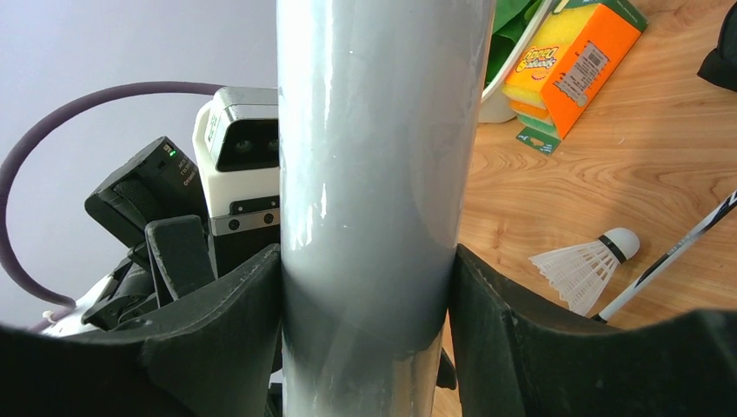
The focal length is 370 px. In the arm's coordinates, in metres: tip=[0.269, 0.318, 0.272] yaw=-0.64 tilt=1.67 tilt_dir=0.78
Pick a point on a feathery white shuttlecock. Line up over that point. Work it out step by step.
Feathery white shuttlecock: pixel (576, 267)
Spot straight below the gripper: (697, 404)
Offset right in the picture ≈ -0.005 m
Offset up in the picture ≈ 0.097 m
Picture right, in the arm's axes = (cos(yaw), sin(yaw)) = (cos(-0.64), sin(-0.64)) = (0.802, -0.597)
Picture up, in the arm's axes = (-sin(yaw), cos(yaw)) = (0.597, 0.802)
Move = offset right * picture right + offset up * picture up = -0.005 * (0.802, -0.597) + 0.097 * (0.597, 0.802) = (0.054, 0.081) m
Target = tip + move = (0.269, 0.318) + (0.054, 0.081) = (0.323, 0.399) m
Distance to move = sqrt(0.054^2 + 0.081^2) = 0.097 m
Already lined up (within 0.02 m)? 0.097 >= 0.02, so no
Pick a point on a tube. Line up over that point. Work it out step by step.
Tube: pixel (382, 60)
Spot straight below the gripper: (697, 404)
Offset right in the picture ≈ 0.076 m, after correcting for the viewing angle (in raw pixels, the point is left of the landing spot)
Offset up in the picture ≈ -0.021 m, after correcting for the viewing angle (in raw pixels, the point is above the landing spot)
Picture right, in the arm's axes = (cos(yaw), sin(yaw)) = (cos(-0.64), sin(-0.64)) = (0.802, -0.597)
Picture up, in the arm's axes = (-sin(yaw), cos(yaw)) = (0.597, 0.802)
Move = offset right * picture right + offset up * picture up = 0.076 * (0.802, -0.597) + (-0.021) * (0.597, 0.802) = (0.048, -0.062) m
Target = tip + move = (0.269, 0.318) + (0.048, -0.062) = (0.317, 0.256) m
Distance to move = sqrt(0.048^2 + (-0.062)^2) = 0.078 m
Already lined up (within 0.02 m)? 0.078 >= 0.02, so no
